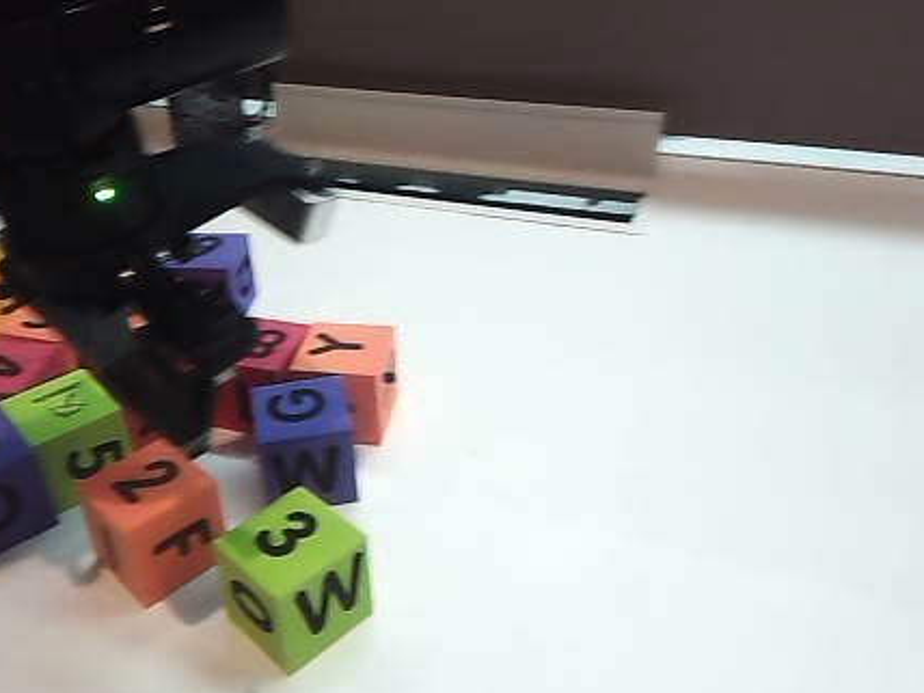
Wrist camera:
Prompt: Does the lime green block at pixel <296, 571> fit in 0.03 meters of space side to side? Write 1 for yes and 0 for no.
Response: 0

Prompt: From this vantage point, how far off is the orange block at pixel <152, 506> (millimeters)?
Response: 463 millimeters

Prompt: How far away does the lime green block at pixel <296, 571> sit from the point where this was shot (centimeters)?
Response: 42.1 centimeters

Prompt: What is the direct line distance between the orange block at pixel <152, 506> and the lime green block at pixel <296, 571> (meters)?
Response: 0.085 meters

